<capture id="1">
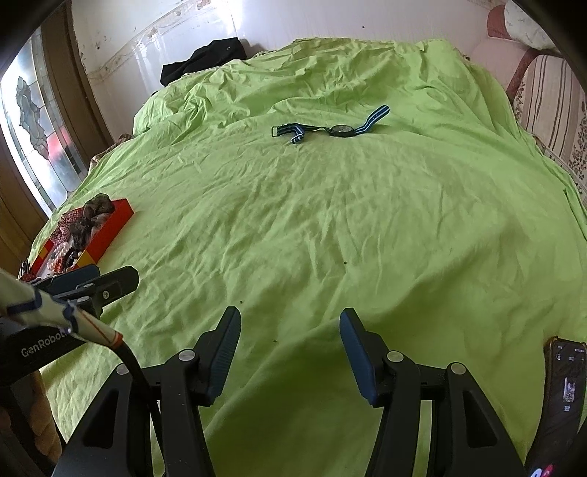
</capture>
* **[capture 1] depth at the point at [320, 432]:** 95mm
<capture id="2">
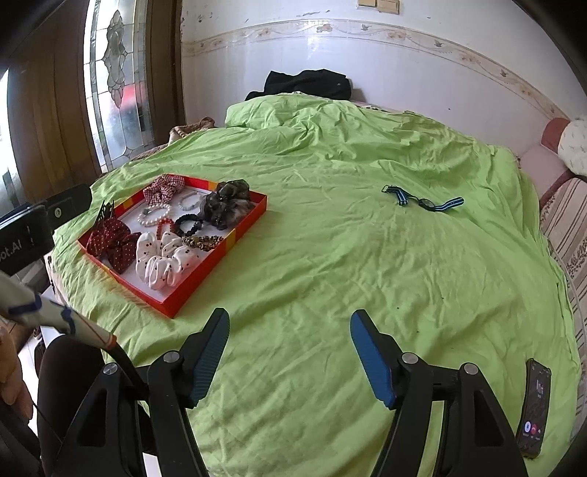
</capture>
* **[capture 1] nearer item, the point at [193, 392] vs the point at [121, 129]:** The point at [193, 392]
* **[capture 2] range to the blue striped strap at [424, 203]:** 467mm
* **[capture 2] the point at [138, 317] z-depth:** 212mm
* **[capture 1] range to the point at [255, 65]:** 409mm
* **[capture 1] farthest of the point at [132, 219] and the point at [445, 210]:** The point at [132, 219]
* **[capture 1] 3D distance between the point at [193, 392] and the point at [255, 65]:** 620mm
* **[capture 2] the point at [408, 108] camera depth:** 670mm
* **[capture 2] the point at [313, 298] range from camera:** 270mm
